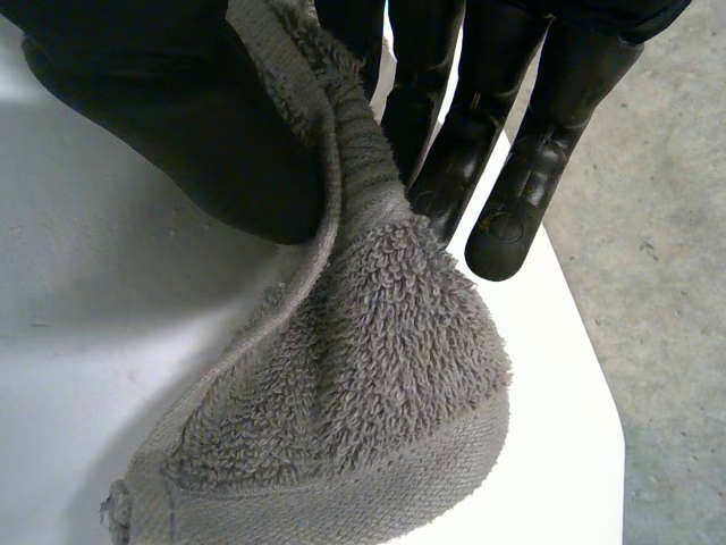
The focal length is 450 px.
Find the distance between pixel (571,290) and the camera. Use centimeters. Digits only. 62
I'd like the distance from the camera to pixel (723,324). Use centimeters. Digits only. 54
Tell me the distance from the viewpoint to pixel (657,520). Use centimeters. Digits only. 63
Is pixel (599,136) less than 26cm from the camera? no
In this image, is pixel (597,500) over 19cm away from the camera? yes
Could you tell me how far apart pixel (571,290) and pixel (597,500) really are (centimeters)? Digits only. 29
